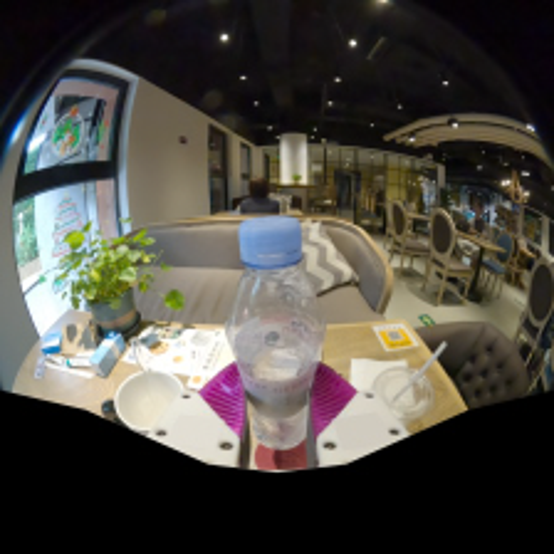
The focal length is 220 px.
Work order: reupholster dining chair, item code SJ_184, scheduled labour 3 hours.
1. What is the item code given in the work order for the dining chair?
The item code given is SJ_184.
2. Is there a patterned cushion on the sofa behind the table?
Yes, there is.
3. Tell me which of the spot @ (107, 273) and the yellow card @ (396, 337) is more distant from the lens.
The yellow card
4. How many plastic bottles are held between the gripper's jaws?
One.
5. how far the spot @ (107, 273) from the yellow card @ (396, 337)
A rough figure will do.
Around 0.7 meters
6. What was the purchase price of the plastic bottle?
The photo cannot show its price.
